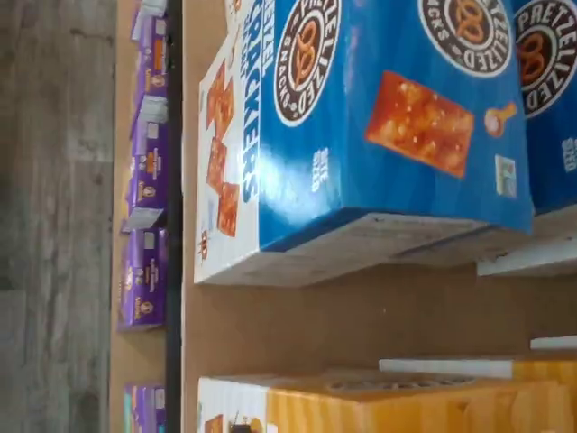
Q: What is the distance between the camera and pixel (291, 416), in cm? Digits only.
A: 18.8
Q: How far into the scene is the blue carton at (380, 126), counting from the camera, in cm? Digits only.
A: 16.5
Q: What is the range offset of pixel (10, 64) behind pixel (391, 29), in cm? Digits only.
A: 86.7
